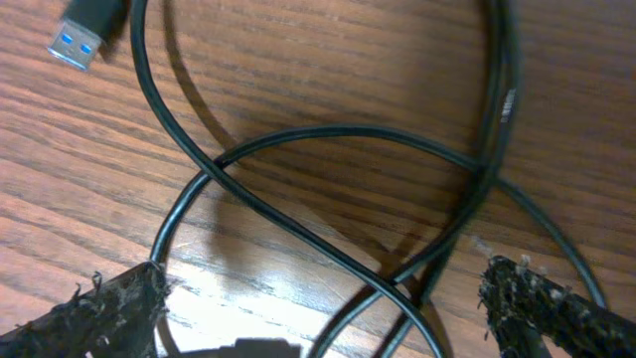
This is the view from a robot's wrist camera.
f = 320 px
**What translation of the gripper, in its own frame, lands the fingertips on the black USB plug?**
8.4 cm left, 7.5 cm up, 6.1 cm forward

